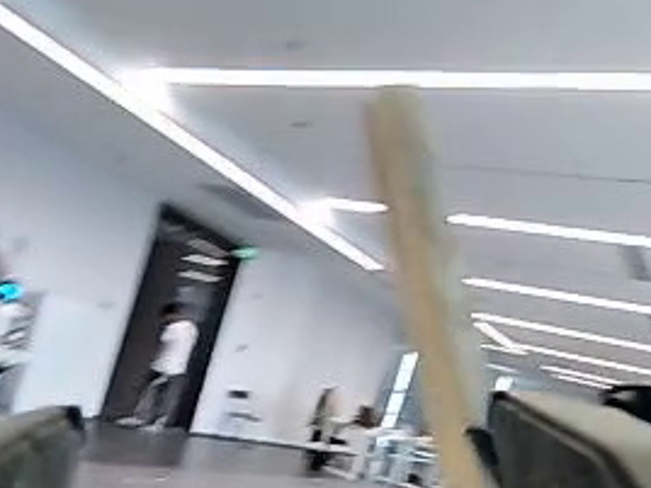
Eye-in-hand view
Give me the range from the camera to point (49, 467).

Maybe 8.1cm.

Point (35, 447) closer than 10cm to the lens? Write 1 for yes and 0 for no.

1

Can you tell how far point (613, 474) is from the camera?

Approximately 6.8cm.

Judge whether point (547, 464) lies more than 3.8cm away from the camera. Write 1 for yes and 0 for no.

1

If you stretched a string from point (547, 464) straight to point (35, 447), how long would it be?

My estimate is 5.7cm.

